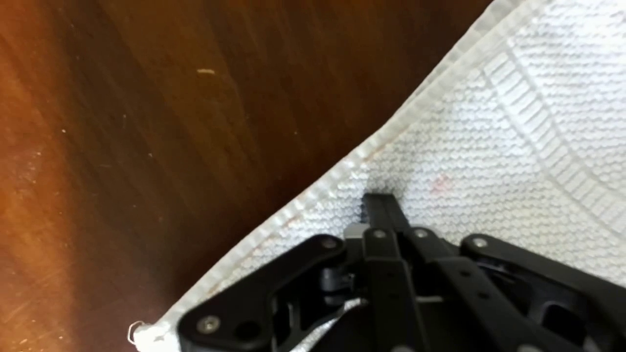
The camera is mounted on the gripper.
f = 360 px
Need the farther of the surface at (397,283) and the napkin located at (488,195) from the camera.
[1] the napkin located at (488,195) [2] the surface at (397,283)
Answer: [1] the napkin located at (488,195)
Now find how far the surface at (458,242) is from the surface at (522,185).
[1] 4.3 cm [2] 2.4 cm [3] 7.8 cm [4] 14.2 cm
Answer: [1] 4.3 cm
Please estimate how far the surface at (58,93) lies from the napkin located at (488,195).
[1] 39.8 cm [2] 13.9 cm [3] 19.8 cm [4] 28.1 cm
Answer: [3] 19.8 cm
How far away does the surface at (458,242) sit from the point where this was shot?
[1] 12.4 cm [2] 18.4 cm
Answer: [2] 18.4 cm
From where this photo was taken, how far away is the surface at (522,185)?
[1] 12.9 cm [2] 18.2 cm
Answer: [2] 18.2 cm
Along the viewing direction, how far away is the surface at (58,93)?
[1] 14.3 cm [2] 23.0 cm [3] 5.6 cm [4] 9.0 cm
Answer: [1] 14.3 cm
